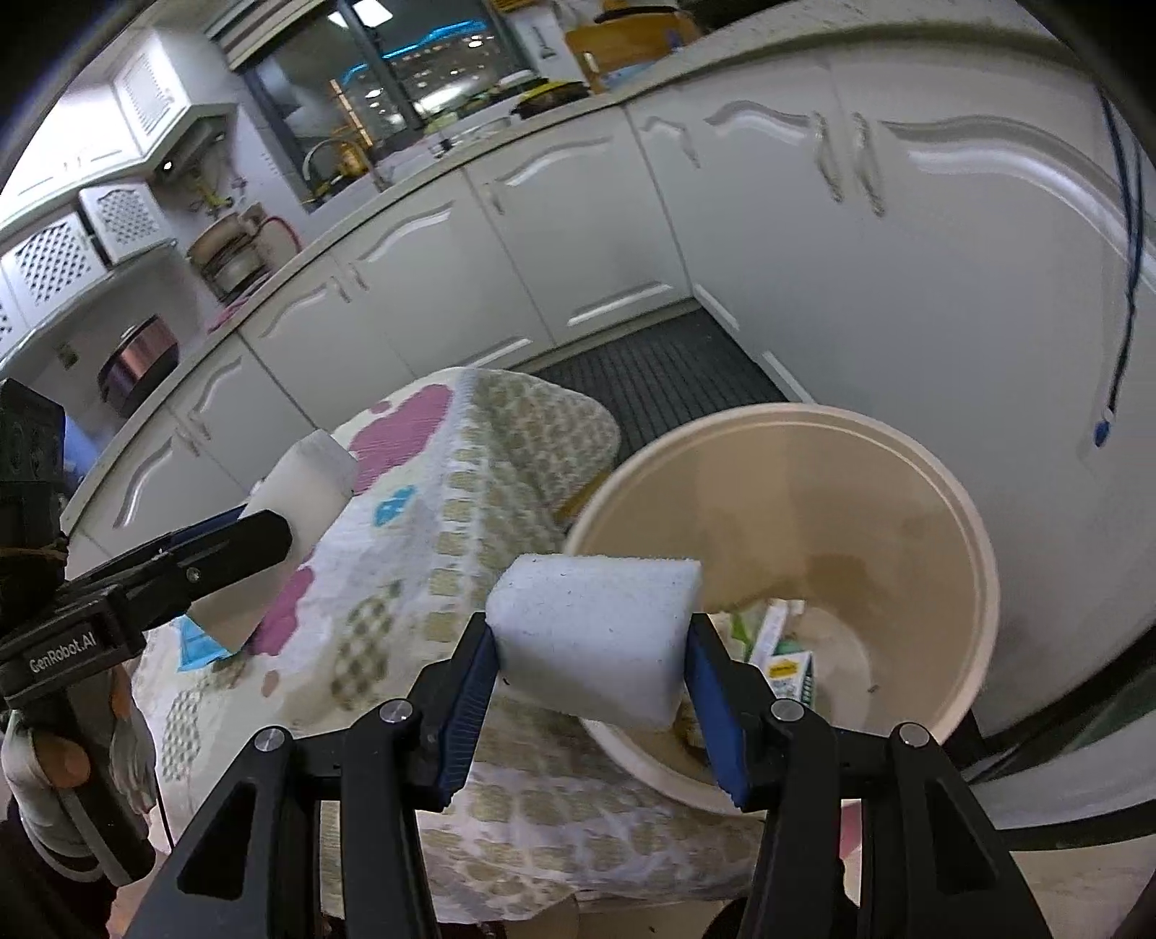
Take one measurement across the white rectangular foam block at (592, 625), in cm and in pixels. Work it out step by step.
Real span: about 4.7 cm
Edges: (588, 720), (595, 555)
Apparent span = sqrt((595 - 588)^2 + (720 - 555)^2) = 165 px
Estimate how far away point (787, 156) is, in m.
0.373
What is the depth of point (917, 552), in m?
0.247
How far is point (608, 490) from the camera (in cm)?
30.6
